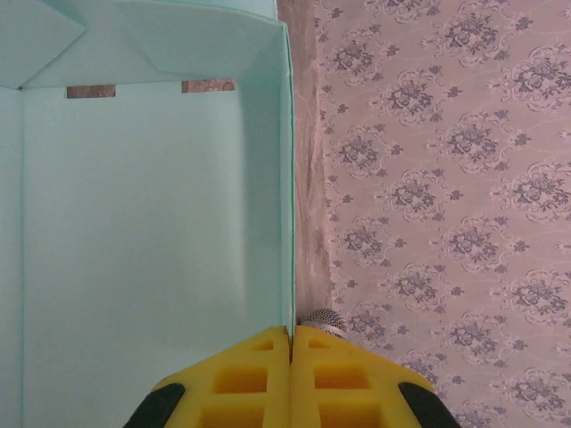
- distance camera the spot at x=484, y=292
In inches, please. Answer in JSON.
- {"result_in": 15.6}
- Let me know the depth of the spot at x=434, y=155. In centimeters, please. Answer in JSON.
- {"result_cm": 40.1}
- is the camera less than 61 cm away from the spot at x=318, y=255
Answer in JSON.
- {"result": true}
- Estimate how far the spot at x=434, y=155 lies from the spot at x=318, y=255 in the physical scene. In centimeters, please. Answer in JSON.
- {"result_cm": 17.7}
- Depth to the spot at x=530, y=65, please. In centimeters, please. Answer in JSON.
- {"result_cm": 34.7}
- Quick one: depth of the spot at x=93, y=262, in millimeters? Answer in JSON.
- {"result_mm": 128}
